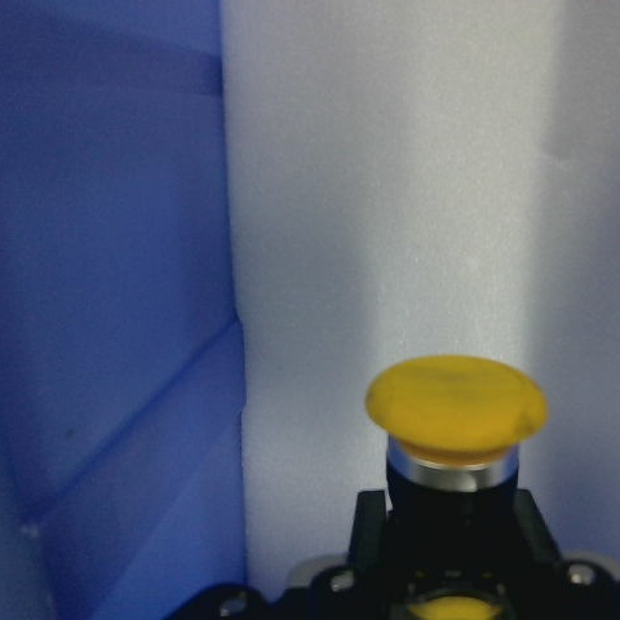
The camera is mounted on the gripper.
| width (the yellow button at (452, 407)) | 4.4 cm |
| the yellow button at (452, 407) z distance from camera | 14.3 cm |
